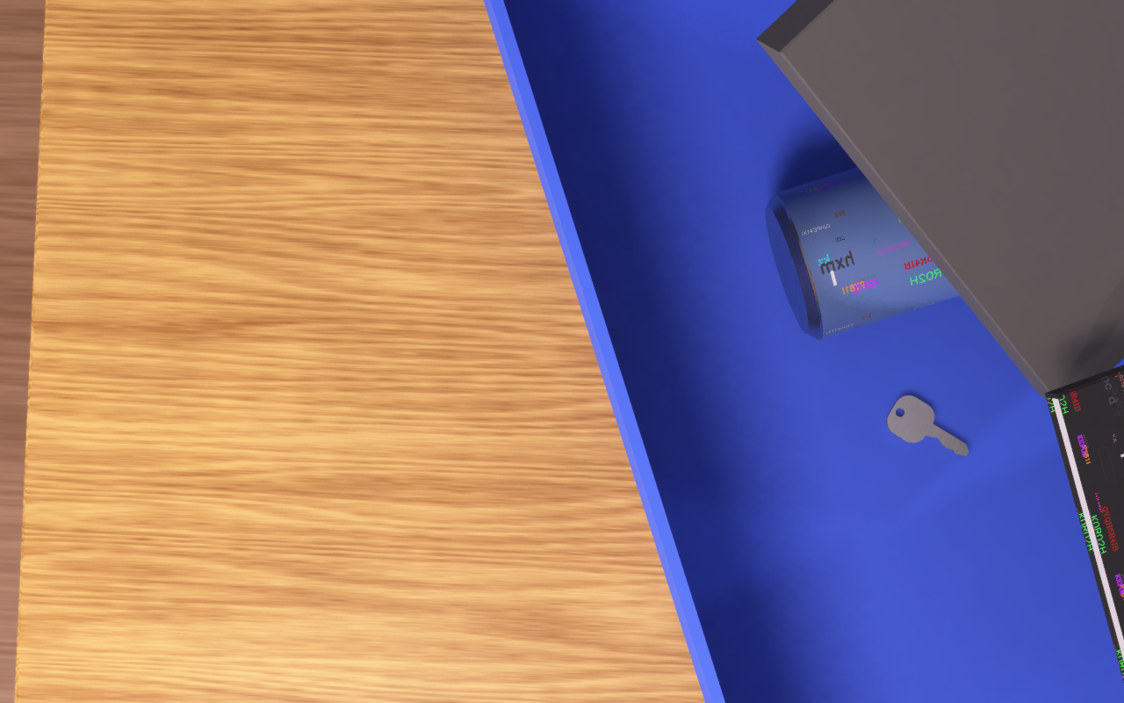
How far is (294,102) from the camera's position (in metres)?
0.854

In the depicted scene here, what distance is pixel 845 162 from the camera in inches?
33.50

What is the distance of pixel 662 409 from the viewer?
0.849 m

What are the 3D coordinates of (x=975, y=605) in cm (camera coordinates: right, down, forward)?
(18.5, 11.4, 84.7)

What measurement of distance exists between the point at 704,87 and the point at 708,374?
129 mm

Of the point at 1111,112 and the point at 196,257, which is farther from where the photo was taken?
the point at 196,257

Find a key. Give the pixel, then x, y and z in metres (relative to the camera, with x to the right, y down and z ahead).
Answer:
[919, 424], at (0.160, 0.033, 0.846)

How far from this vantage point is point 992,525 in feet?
2.782

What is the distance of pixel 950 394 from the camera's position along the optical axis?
2.785ft

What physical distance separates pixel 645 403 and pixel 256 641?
0.673 feet

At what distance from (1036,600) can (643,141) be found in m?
0.271

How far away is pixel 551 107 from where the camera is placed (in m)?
0.851

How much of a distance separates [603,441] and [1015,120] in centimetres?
23.5

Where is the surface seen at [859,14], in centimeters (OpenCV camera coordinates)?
(11.0, -12.4, 69.6)

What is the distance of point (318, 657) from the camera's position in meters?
0.850

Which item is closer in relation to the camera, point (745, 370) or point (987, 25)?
point (987, 25)

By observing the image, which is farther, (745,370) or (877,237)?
(745,370)

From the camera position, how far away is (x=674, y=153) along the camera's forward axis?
0.851 m
